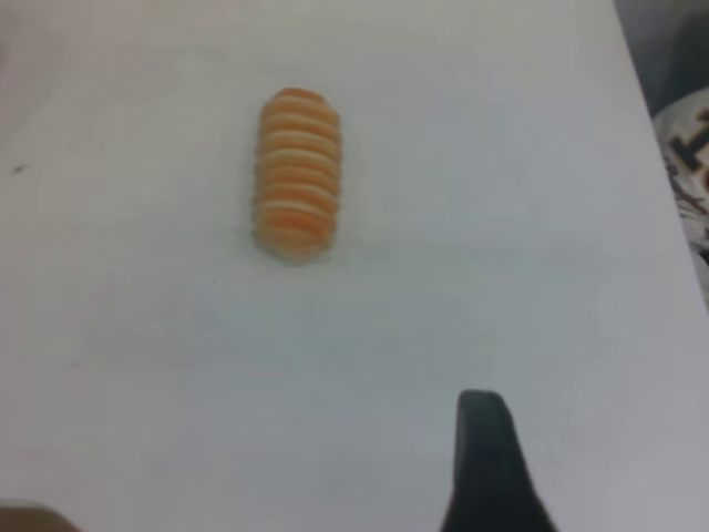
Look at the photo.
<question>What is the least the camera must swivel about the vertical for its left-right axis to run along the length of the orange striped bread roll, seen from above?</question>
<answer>about 89°</answer>
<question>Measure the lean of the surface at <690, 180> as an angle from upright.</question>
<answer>about 27°</answer>
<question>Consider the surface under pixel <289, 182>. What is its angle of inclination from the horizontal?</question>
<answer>about 6°</answer>
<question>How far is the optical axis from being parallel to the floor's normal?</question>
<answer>about 31°</answer>
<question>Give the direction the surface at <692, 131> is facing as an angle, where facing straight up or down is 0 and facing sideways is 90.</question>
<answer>about 57°</answer>
